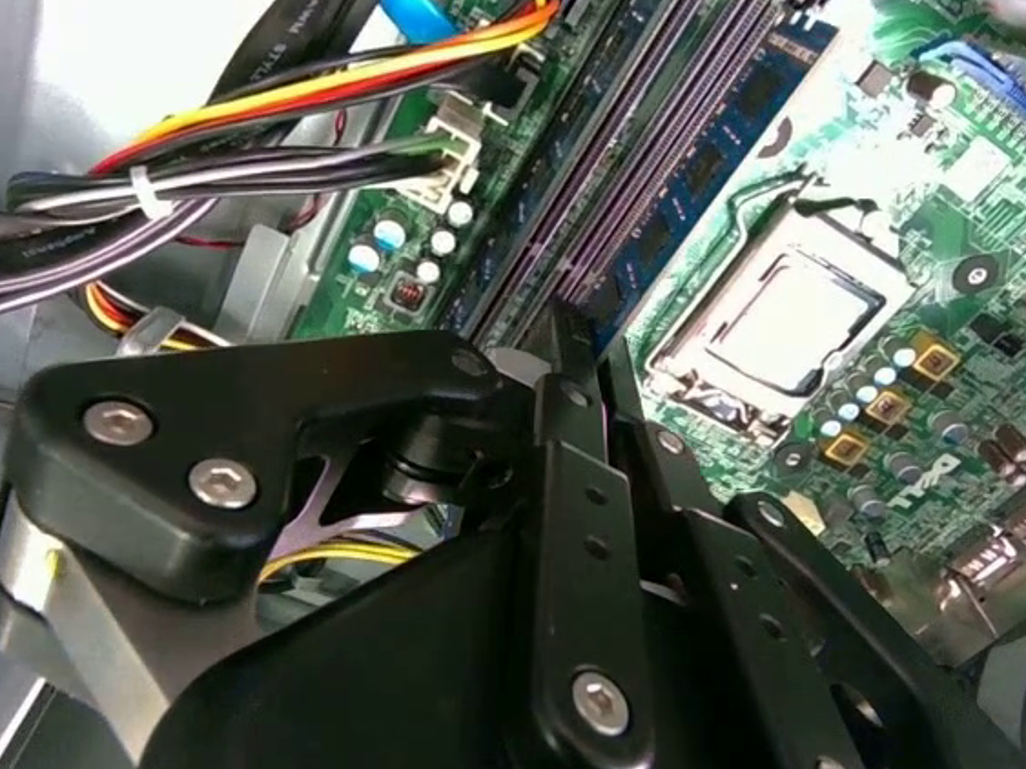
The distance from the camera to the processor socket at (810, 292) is 19 cm.
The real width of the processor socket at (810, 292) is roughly 7 cm.
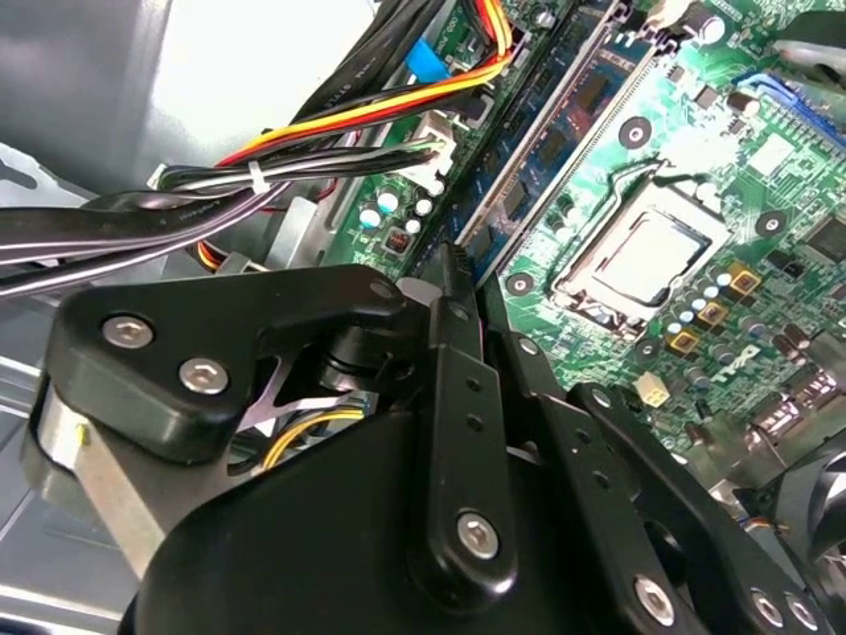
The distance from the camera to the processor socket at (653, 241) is 21 cm.
